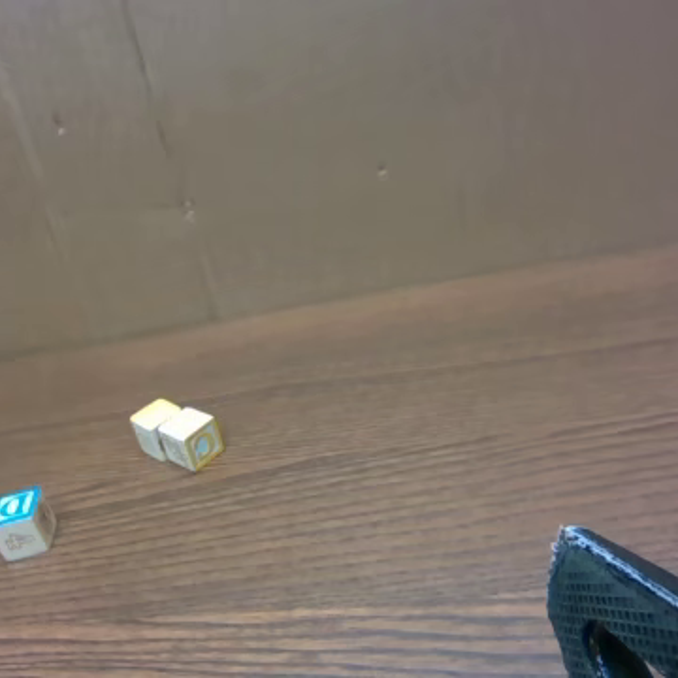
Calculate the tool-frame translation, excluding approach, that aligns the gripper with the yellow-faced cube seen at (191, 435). left by 0.042 m; down by 0.161 m
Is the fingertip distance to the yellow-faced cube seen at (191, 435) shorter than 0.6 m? yes
